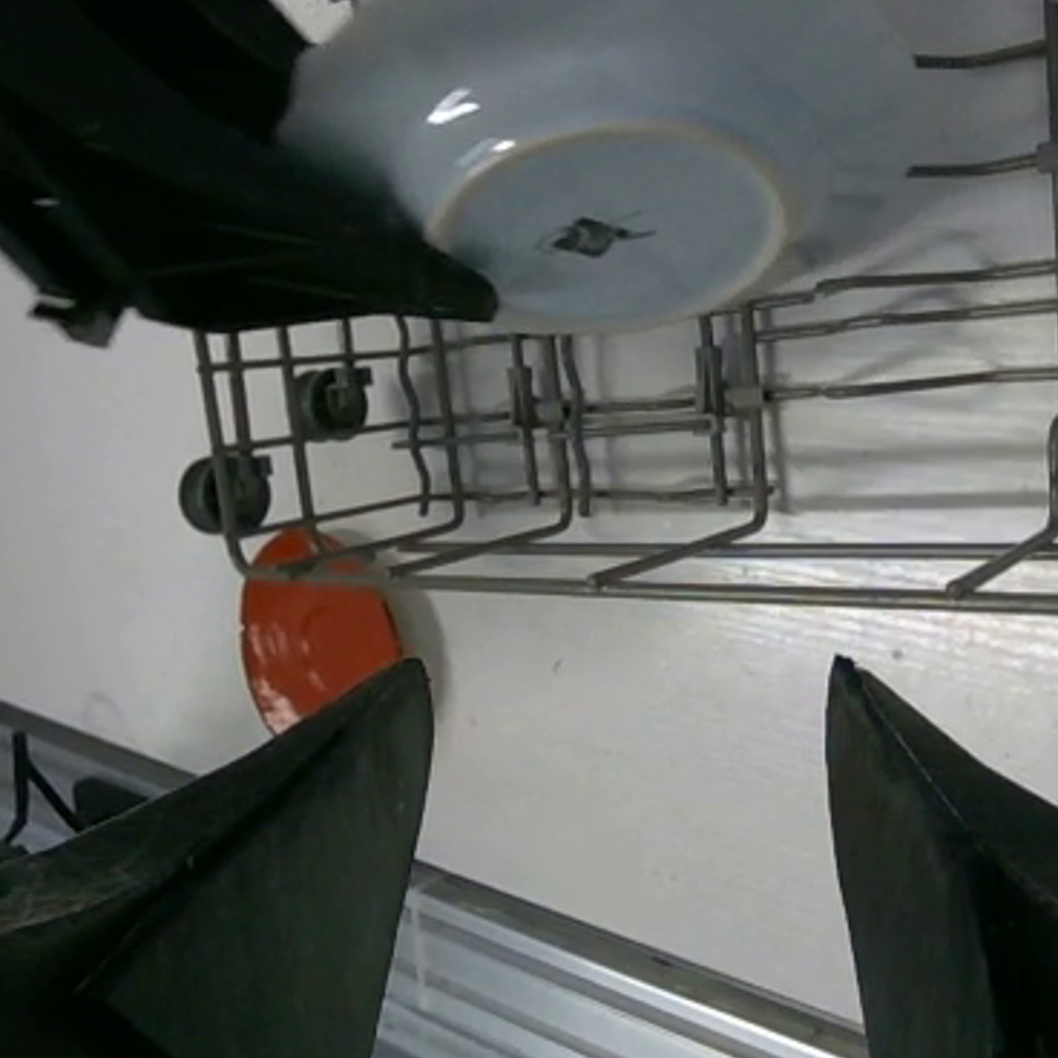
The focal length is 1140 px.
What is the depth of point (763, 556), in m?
0.38
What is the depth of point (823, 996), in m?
0.40
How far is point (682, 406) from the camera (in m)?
0.38
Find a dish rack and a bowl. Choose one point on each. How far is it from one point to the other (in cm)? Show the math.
Dish rack: pixel (458, 458), depth ~ 45.6 cm
Bowl: pixel (645, 119), depth ~ 22.6 cm
Difference across the image ~ 9.3 cm
Depth difference = 45.6 - 22.6 = 23.0 cm
Total distance = sqrt(difference across the image**2 + depth difference**2) = sqrt(9.3**2 + 23.0**2) = 24.8 cm
